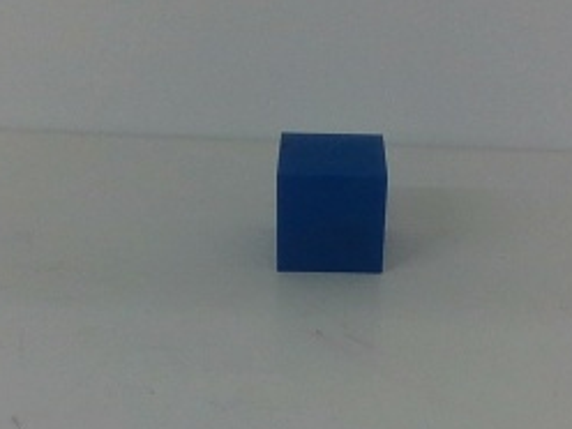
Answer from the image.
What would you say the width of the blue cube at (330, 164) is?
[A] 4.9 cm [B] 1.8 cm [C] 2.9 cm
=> [A] 4.9 cm
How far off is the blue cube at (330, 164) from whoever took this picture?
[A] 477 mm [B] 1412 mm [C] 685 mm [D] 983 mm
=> [A] 477 mm
